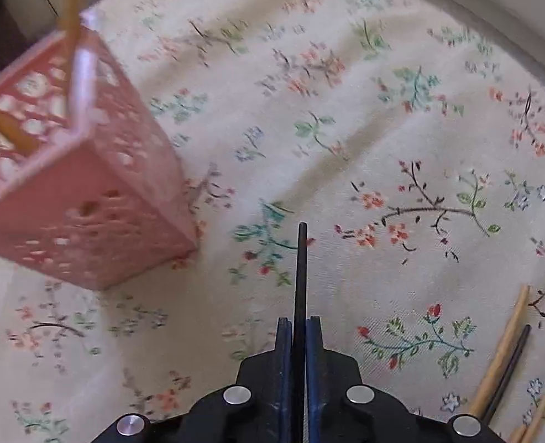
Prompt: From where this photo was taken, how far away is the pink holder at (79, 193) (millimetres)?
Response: 82 mm or so.

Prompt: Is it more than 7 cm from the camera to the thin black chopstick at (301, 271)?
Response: Yes

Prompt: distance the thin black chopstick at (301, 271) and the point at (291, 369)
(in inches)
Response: I get 2.2 in.

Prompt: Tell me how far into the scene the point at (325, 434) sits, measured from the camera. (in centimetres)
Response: Estimated at 6.6 cm.

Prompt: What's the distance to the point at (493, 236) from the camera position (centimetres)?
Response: Looks like 14.3 cm.

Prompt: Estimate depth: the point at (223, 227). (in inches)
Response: Around 6.6 in.

